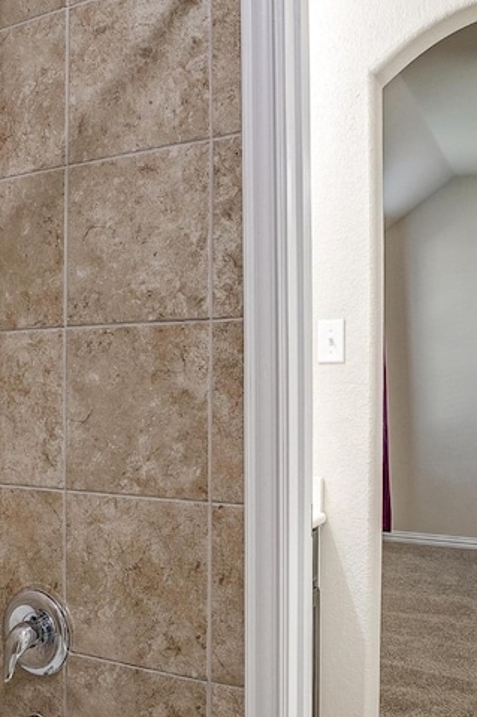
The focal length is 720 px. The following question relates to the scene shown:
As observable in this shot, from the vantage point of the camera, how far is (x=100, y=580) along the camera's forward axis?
1363 mm

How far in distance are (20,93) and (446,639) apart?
302 centimetres

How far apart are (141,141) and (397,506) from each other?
4797 mm

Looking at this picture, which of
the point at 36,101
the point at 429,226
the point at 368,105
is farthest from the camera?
the point at 429,226

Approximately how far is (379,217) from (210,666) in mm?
1433

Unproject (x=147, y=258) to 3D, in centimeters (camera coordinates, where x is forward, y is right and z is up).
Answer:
(134, -17, 18)

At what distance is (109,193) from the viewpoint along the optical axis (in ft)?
4.52

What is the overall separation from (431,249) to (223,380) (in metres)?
4.54

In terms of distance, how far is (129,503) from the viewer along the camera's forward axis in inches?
52.7

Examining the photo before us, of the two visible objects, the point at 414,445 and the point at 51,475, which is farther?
the point at 414,445

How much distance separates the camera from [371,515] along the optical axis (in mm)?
2139

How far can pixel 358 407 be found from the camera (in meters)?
2.15

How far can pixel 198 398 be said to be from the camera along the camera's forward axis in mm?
1281

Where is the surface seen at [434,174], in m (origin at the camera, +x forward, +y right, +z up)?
(5.10, 1.34, 1.26)

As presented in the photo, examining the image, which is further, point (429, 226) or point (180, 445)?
point (429, 226)

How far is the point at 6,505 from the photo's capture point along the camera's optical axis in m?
1.47

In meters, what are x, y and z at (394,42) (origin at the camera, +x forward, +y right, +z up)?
(2.12, 0.44, 0.90)

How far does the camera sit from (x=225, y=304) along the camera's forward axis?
1261 mm

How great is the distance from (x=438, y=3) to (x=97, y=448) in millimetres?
1591

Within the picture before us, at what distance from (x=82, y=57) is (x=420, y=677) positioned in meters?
2.64

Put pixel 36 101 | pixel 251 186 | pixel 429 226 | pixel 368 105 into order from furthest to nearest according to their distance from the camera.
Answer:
pixel 429 226 > pixel 368 105 > pixel 36 101 > pixel 251 186

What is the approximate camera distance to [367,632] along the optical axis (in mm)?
2105
